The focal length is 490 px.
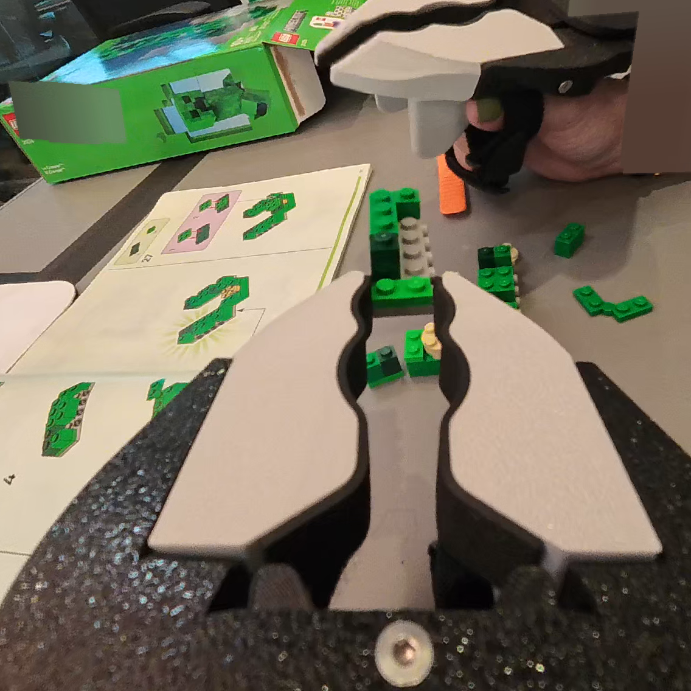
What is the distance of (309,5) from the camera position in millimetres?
461

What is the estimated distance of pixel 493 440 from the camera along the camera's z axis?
0.08 meters

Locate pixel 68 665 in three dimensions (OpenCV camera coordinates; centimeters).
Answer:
(-2.8, 3.3, 5.8)

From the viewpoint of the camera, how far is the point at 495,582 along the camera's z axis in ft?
0.24

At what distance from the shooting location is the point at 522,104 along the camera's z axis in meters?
0.20

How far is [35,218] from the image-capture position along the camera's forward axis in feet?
1.52

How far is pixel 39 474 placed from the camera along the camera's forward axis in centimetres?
21.1

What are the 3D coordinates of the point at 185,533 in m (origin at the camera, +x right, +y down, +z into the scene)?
(-0.020, 0.024, 0.069)

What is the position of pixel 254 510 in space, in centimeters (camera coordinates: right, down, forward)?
(-1.2, 2.2, 7.1)

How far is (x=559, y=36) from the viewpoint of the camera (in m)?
0.18

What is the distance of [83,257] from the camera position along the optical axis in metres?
0.38

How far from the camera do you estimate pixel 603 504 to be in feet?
0.22
